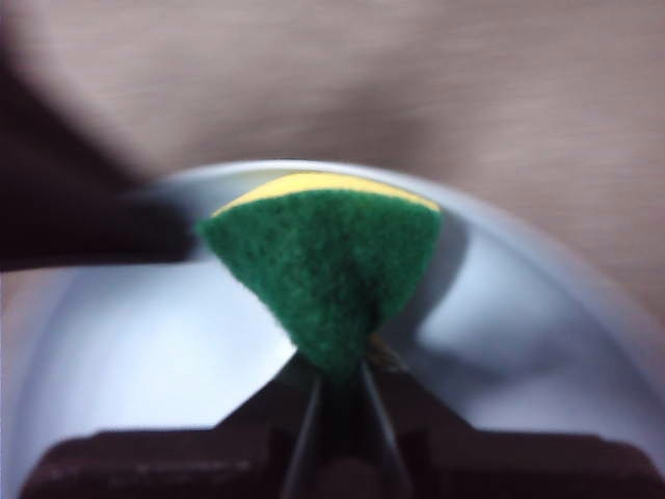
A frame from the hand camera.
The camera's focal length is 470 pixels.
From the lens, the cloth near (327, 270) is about 10 cm away.
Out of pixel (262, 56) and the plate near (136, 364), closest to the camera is the plate near (136, 364).
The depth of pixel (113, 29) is 39 cm.
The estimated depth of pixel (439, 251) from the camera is 24 cm.
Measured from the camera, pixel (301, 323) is 10 cm away.
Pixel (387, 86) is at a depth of 32 cm.
